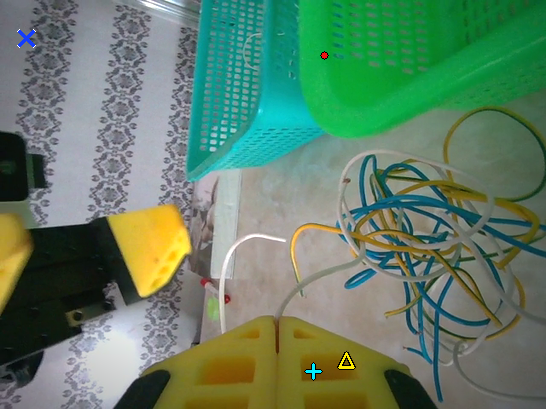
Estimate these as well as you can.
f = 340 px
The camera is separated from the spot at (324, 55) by 7.9 in.
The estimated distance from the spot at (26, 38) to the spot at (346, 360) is 31.6 in.
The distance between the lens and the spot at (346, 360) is 2.7 in.
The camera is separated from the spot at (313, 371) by 2.8 in.
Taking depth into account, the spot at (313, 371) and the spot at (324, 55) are 7.1 in apart.
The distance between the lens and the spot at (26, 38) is 24.3 in.
